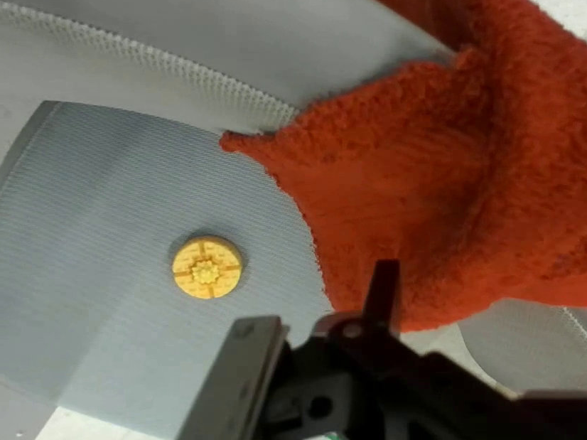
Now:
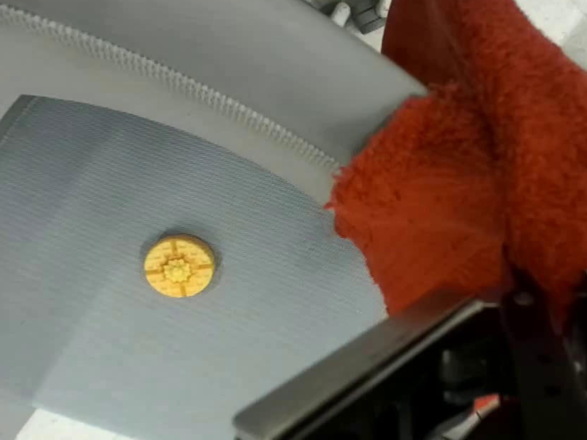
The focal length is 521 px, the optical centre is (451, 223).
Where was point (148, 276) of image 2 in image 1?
[177, 278]
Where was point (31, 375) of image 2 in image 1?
[56, 376]
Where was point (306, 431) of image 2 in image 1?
on the gripper
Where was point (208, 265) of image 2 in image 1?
[236, 266]
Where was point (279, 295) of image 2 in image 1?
[304, 297]
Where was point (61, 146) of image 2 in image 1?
[89, 148]
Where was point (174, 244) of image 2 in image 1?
[202, 245]
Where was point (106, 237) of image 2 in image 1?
[133, 239]
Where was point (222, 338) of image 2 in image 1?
hidden
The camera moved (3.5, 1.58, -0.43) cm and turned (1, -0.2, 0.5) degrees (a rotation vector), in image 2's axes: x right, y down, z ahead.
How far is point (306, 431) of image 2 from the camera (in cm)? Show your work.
In image 1: it moves with the camera, so can't triangulate
Depth: about 8.8 cm
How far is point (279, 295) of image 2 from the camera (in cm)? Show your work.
In image 1: (304, 297)
Lens distortion: small
With the camera's turn undone = (304, 297) rotated by (-1, 0.2, -0.5) degrees = (306, 307)
Disparity in x = 306 - 279 = 27 px
Pixels from centre = 306 - 451 = -145 px
Depth = (focal length * move right - pixels from centre * move ahead) / disparity = (521 * 3.5 - (-145) * (-0.43)) / 27 = (1823.5 - 62.35) / 27 = 1761.15 / 27 = 65.2 cm
